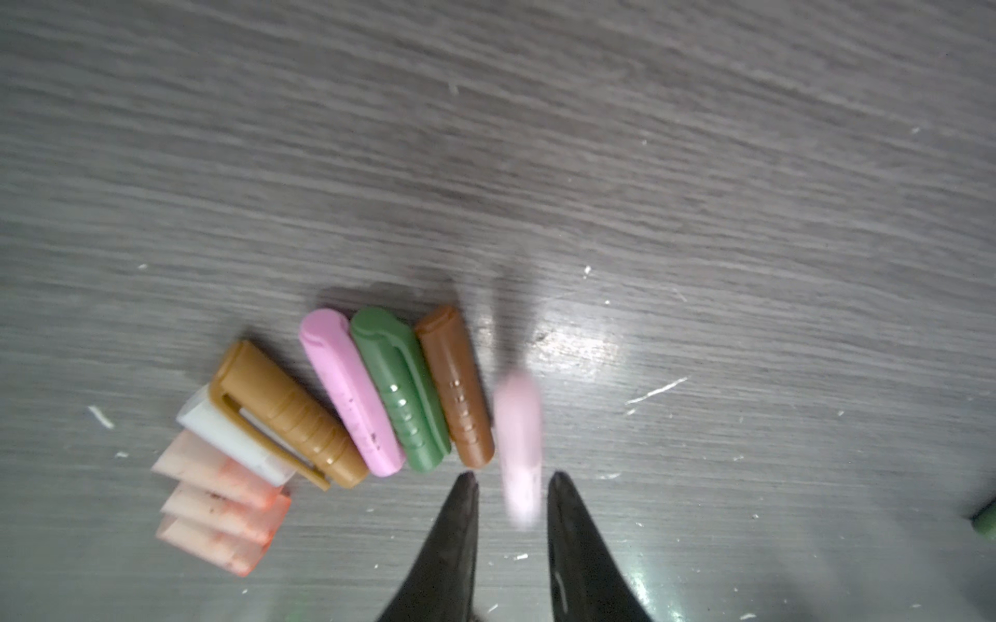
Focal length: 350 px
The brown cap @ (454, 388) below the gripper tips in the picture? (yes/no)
No.
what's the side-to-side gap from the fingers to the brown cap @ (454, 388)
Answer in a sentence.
The off-center distance of the brown cap @ (454, 388) from the gripper centerline is 1.6 centimeters left.
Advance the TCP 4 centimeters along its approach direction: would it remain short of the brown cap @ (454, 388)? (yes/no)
No
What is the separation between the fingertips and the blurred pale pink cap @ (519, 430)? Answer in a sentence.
From the fingertips, the distance to the blurred pale pink cap @ (519, 430) comes to 2.6 centimeters.
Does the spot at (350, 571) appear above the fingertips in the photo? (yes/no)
No.
